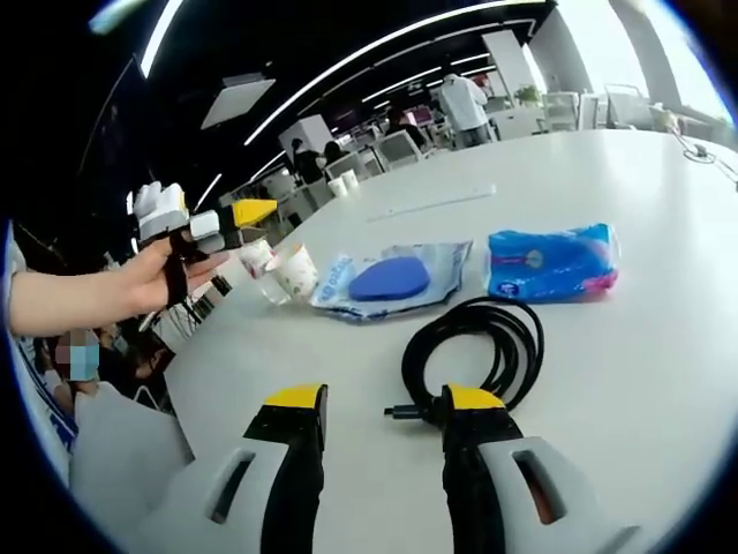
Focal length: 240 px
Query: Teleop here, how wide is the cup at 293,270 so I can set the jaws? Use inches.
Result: approx. 2.3 inches
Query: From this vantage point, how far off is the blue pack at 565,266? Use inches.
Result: approx. 7.3 inches
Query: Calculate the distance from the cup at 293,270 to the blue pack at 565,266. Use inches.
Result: approx. 13.1 inches
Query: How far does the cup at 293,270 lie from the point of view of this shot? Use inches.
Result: approx. 12.9 inches
